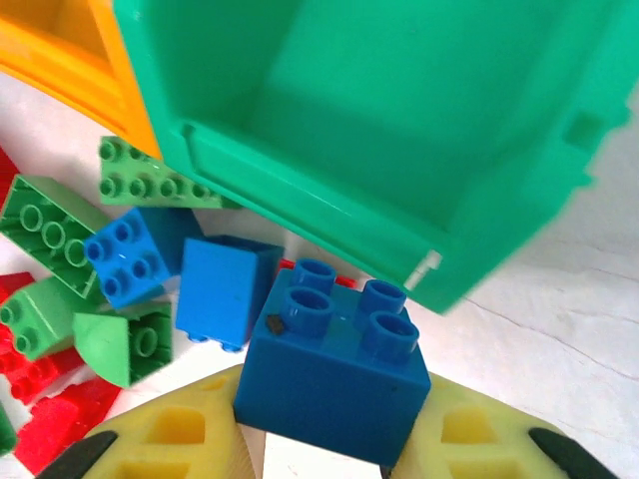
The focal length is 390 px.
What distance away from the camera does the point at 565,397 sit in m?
0.151

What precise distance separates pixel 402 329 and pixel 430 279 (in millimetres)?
49

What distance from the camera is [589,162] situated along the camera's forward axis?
7.9 cm

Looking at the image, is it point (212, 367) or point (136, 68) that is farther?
point (212, 367)

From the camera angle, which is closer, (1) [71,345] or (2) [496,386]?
(2) [496,386]

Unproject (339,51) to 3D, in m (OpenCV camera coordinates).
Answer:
(0.010, -0.079, 0.163)

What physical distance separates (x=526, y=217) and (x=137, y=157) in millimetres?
156

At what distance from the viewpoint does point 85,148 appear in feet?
0.674

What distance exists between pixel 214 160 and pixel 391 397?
10.4 cm

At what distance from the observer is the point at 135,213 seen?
15.4 centimetres

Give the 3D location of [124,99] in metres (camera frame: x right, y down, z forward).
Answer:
(-0.066, -0.049, 0.135)

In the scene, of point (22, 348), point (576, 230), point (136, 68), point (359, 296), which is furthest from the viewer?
point (22, 348)

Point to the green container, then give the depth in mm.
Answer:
(379, 120), 162 mm

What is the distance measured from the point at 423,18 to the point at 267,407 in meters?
0.154

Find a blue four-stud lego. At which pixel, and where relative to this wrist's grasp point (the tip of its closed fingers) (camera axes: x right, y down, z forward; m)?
(334, 379), offset (0.002, -0.011, -0.025)

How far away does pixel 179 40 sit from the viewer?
0.116 meters

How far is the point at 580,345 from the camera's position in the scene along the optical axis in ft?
0.489

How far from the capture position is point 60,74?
0.154 m

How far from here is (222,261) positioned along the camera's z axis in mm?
153
